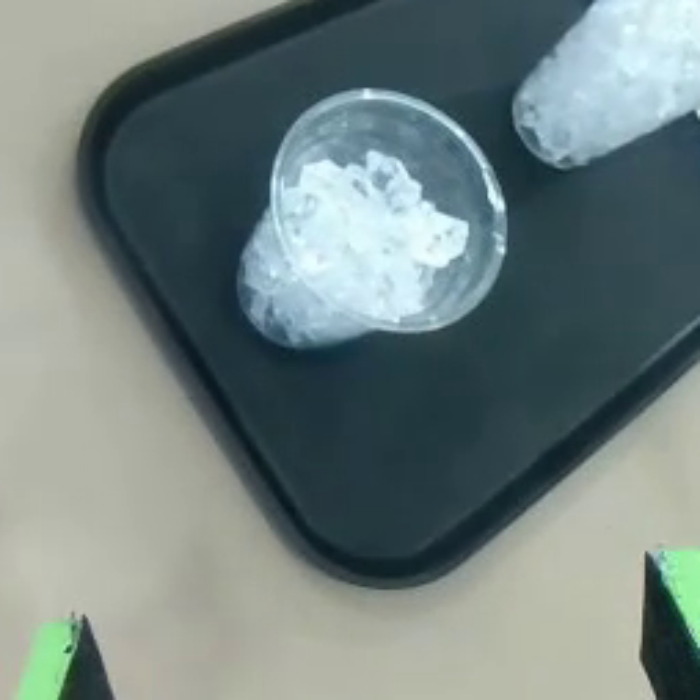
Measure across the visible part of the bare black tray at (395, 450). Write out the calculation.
Actual span ≈ 26.8 cm
Opposite edges: (292, 4), (574, 462)
Span in the image = √((574 − 292)² + (462 − 4)²) = 538 px
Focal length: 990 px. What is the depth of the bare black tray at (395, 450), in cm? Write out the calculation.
Depth = focal length × actual span ÷ span in the image = 990 × 26.8 ÷ 538 = 49.3 cm
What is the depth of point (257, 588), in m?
0.416
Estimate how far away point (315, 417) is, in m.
0.444
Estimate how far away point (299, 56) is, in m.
0.483
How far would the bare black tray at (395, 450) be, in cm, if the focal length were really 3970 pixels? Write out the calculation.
Depth = focal length × actual span ÷ span in the image = 3970 × 26.8 ÷ 538 = 197.8 cm
